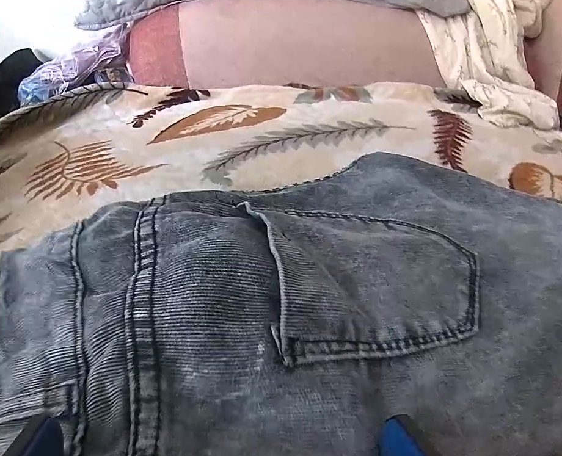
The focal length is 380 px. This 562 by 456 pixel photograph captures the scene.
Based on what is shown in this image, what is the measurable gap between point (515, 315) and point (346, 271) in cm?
9.3

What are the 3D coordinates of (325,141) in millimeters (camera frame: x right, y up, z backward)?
(48, 92, -386)

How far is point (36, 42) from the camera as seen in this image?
28.08 inches

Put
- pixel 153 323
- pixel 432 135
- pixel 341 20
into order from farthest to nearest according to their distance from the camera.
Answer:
pixel 341 20 > pixel 432 135 > pixel 153 323

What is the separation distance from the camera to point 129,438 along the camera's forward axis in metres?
0.091

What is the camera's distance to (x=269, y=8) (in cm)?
54.8

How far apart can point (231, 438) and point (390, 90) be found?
57.0 centimetres

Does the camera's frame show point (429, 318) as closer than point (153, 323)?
No

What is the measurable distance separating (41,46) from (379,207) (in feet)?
3.013

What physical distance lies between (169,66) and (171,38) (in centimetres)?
5.2

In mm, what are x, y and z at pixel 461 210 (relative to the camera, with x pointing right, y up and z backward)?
(125, 18, -239)

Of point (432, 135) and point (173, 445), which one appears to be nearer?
point (173, 445)

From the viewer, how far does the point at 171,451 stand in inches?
3.55

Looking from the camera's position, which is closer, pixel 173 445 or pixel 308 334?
pixel 173 445

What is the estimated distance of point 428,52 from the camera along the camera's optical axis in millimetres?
573

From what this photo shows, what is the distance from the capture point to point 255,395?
0.364ft

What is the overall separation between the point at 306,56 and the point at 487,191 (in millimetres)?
407

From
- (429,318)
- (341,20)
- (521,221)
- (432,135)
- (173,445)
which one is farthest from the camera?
(341,20)

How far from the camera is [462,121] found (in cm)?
47.9

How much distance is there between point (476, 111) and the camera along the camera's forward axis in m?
0.537

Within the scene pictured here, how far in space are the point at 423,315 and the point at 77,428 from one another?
0.469ft

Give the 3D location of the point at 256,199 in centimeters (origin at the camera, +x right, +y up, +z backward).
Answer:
(-1.5, 1.8, -23.8)

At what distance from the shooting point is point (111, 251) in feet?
0.502
